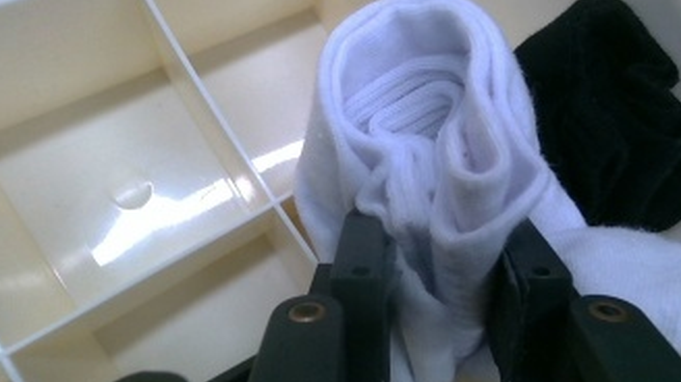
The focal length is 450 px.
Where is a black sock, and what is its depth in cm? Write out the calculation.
Pixel: (615, 119)
Edges: (563, 13), (666, 227)
Span in pixels = √((666 - 563)² + (227 - 13)²) = 237 px
Actual span ≈ 6.6 cm
Distance = focal length × actual span / span in pixels = 450 × 6.6 / 237 = 12.5 cm
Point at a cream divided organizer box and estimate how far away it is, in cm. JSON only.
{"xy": [106, 150], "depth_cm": 13.6}
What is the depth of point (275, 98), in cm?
15.5
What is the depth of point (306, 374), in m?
0.057
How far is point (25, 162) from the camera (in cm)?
12.9
